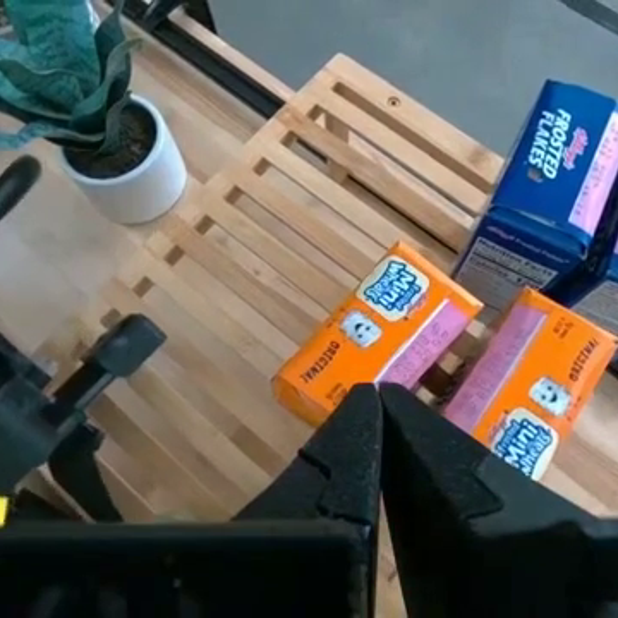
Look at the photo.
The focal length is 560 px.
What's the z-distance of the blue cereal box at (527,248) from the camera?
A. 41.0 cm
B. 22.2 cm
B.
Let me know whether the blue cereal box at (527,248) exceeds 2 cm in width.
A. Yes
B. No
A.
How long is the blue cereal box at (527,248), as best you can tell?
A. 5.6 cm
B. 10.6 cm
B.
